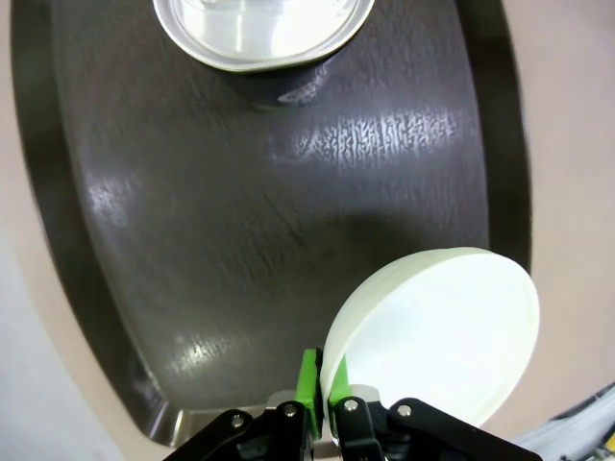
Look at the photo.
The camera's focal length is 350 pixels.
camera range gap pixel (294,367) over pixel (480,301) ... 8.8 cm
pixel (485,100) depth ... 18.3 cm
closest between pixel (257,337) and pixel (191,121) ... pixel (191,121)
